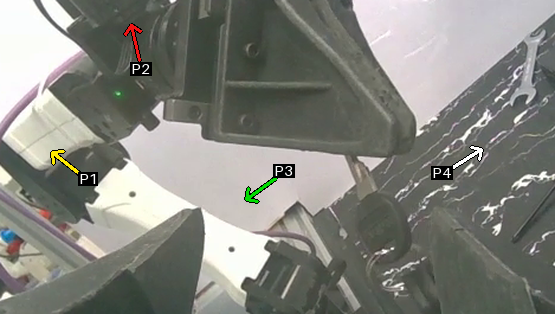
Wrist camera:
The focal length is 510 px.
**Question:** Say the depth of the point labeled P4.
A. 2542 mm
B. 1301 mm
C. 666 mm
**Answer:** C. 666 mm

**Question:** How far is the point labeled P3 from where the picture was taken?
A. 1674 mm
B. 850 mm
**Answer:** B. 850 mm

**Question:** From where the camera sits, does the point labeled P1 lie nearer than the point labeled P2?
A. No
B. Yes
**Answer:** A. No

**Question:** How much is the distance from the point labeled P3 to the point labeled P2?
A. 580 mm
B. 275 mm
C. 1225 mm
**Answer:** A. 580 mm

